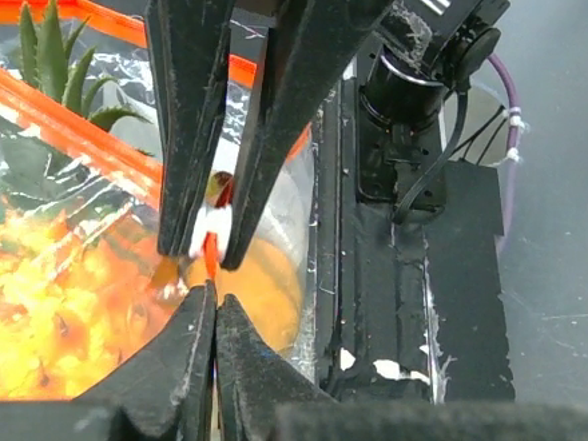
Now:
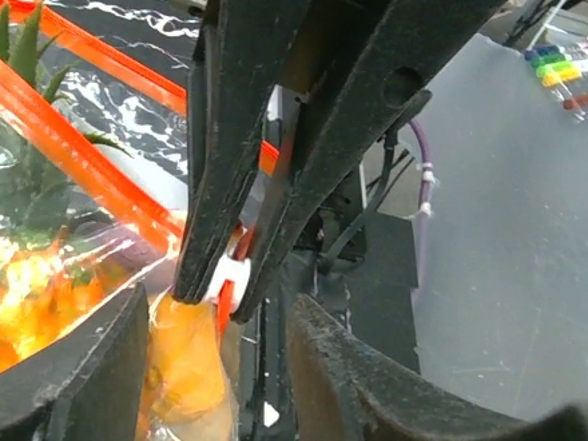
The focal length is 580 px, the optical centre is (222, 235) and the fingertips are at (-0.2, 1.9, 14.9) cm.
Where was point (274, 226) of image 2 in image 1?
[250, 171]
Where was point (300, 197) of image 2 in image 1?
[272, 138]
